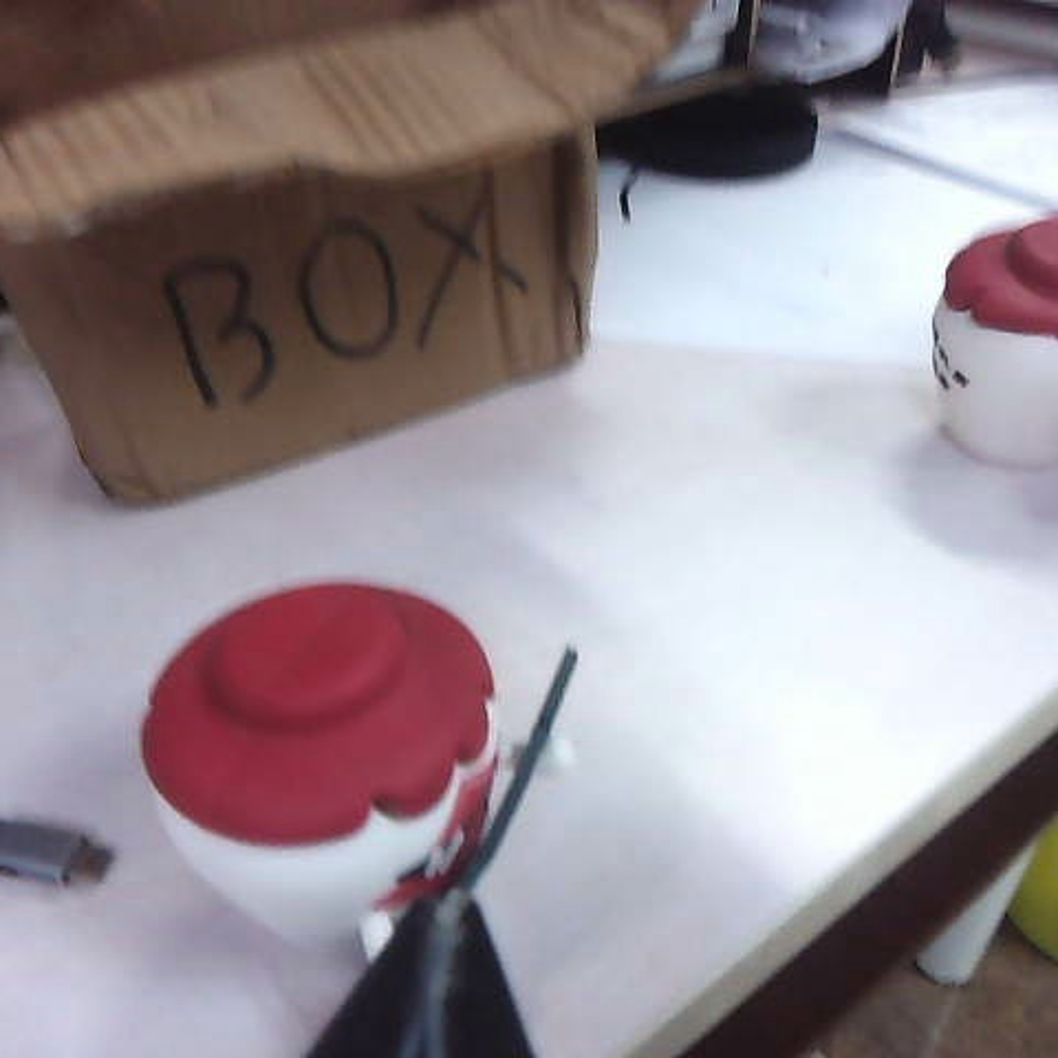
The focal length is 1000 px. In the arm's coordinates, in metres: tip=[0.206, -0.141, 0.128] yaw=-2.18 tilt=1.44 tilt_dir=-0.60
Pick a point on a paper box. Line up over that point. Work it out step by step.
Paper box: pixel (287, 225)
Where the gripper would land: below the image
Error right in the image ≈ -0.076 m
Error up in the image ≈ 0.249 m
Image right, in the arm's axes = (cos(yaw), sin(yaw)) = (cos(-2.18), sin(-2.18)) = (-0.572, -0.820)
Image up, in the arm's axes = (-sin(yaw), cos(yaw)) = (0.820, -0.572)
Move = error right × image right + error up × image up = -0.076 × (-0.572, -0.820) + 0.249 × (0.820, -0.572) = (0.248, -0.080) m
Goal = tip + move = (0.206, -0.141) + (0.248, -0.080) = (0.454, -0.221) m
Distance to move = √(0.248² + (-0.080)²) = 0.261 m
Lined up before the move (within 0.02 m)? 0.261 ≥ 0.02, so no
